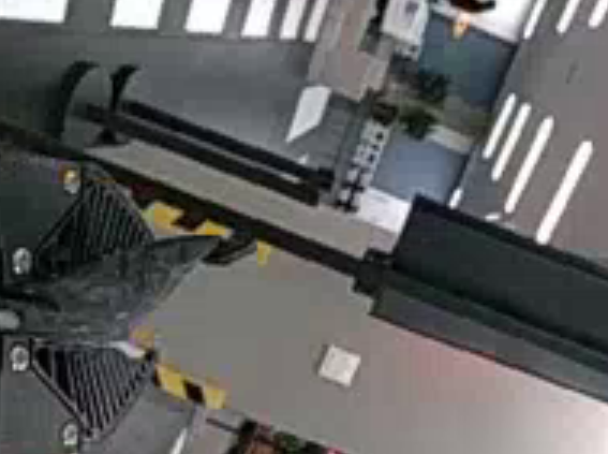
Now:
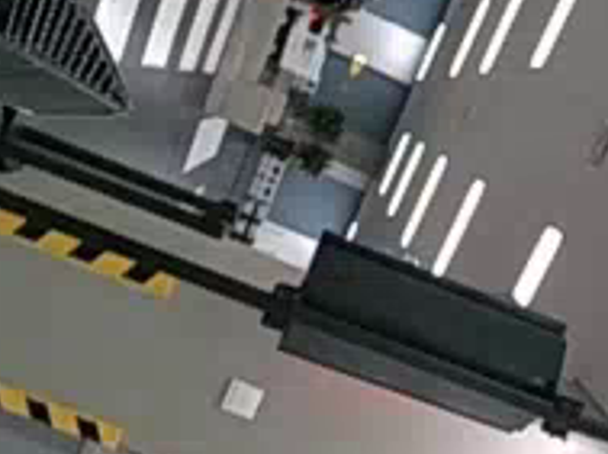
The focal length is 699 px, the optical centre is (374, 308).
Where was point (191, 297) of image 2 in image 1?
[285, 265]
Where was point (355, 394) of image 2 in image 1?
[450, 362]
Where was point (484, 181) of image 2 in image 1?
[592, 143]
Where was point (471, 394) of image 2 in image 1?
[567, 364]
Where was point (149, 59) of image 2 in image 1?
[250, 30]
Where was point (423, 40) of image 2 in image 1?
out of view
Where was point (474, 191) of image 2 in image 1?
[582, 153]
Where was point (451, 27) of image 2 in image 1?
out of view
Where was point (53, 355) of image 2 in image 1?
[160, 321]
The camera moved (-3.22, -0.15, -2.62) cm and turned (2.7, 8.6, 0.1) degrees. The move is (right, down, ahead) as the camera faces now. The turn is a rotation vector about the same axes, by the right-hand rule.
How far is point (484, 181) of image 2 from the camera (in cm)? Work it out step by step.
Same point in image 1: (592, 143)
Lens distortion: small
Corrected for the turn = (592, 143) rotated by (-2.7, -8.6, -0.1) degrees = (479, 182)
Disparity in x = 479 - 484 = -5 px, too small to triangulate
Depth ≈ 641.9 cm
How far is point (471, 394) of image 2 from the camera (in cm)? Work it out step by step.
Same point in image 1: (567, 364)
Lens distortion: small
Corrected for the turn = (567, 364) rotated by (-2.7, -8.6, -0.1) degrees = (459, 395)
Disparity in x = 459 - 471 = -12 px
Pixels from centre = 459 - 374 = 85 px
Depth = (focal length · move right - pixels from centre · move ahead) / disparity = (699 · (-3.22) - 85 · (-2.62)) / (-12) = (-2250.78 - (-222.7)) / (-12) = -2028.08 / (-12) = 169.0 cm
